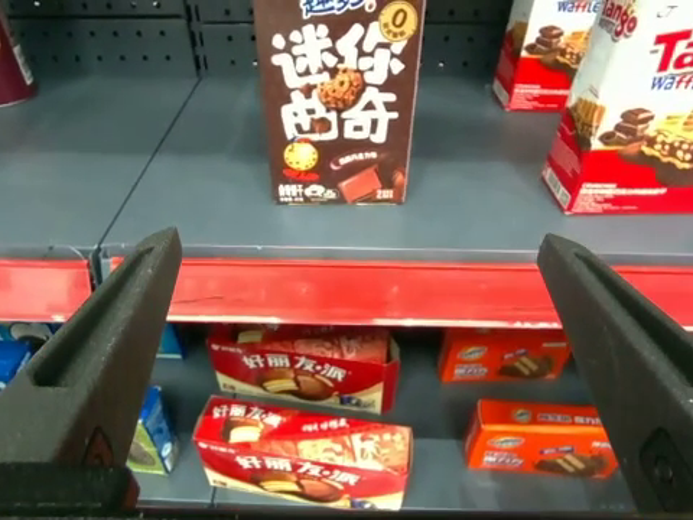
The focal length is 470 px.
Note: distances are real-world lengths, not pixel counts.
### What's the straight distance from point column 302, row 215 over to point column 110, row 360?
215 millimeters

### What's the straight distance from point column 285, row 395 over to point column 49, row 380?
566 millimeters

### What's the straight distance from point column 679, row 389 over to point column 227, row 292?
225 millimeters

